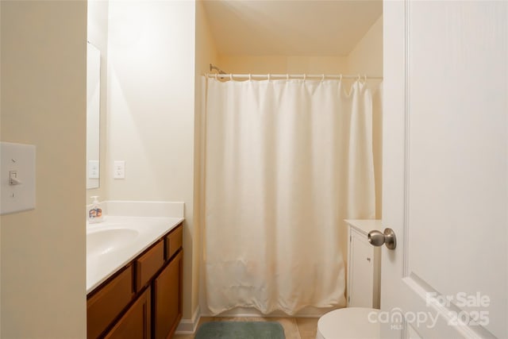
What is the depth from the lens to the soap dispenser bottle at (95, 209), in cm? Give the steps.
Edges: (94, 195), (95, 222)
Actual size parallel to the image plane ≈ 17.2 cm
Size in pixels = √((95 − 94)² + (222 − 195)²) = 27 px
Focal length ≈ 240 px
Depth = focal length × actual size ÷ size in pixels = 240 × 17.2 ÷ 27 = 152.9 cm
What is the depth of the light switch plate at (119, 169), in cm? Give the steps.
Edges: (119, 160), (118, 179)
Actual size parallel to the image plane ≈ 13.8 cm
Size in pixels = √((119 − 118)² + (179 − 160)²) = 19 px
Depth = focal length × actual size ÷ size in pixels = 240 × 13.8 ÷ 19 = 174.3 cm
